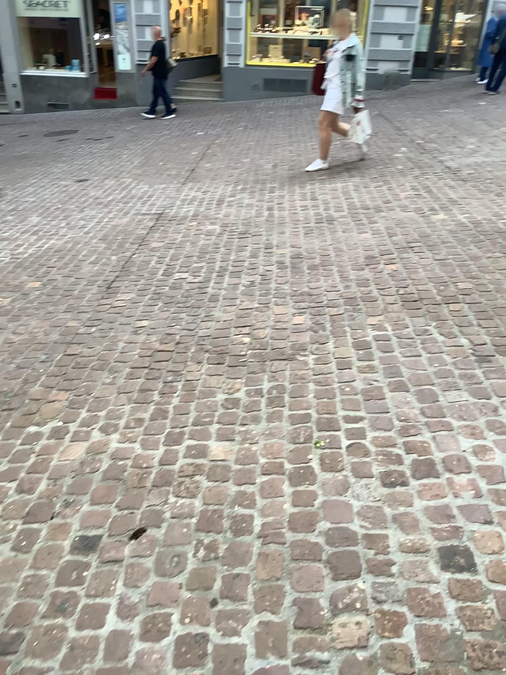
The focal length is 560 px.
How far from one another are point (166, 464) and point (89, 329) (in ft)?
4.61

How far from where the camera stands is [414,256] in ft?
12.8

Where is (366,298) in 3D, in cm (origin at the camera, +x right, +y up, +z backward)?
(68, 19, -335)

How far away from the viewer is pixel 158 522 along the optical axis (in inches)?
75.3

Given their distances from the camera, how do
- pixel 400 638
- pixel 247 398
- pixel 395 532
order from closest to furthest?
pixel 400 638 < pixel 395 532 < pixel 247 398

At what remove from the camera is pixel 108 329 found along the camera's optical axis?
3305 millimetres

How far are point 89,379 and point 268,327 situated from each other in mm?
1002

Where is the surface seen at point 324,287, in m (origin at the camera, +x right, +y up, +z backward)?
(0.46, 0.27, -3.55)

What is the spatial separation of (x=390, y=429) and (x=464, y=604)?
2.57ft

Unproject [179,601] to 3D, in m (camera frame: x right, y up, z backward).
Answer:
(-0.21, -0.79, -1.64)

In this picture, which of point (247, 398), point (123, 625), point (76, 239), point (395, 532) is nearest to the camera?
point (123, 625)

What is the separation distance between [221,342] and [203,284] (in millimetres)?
860

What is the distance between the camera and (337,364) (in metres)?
2.71

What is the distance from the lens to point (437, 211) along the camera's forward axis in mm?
4762

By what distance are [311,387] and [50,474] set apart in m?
1.16

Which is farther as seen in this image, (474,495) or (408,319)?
(408,319)

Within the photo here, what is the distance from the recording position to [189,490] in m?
2.04

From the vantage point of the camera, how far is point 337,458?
2.11 m

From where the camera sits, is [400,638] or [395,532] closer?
[400,638]

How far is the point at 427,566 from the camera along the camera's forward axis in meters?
1.64

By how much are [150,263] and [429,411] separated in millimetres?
2602

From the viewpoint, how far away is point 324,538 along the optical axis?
1.78 metres

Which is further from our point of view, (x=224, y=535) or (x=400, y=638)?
(x=224, y=535)
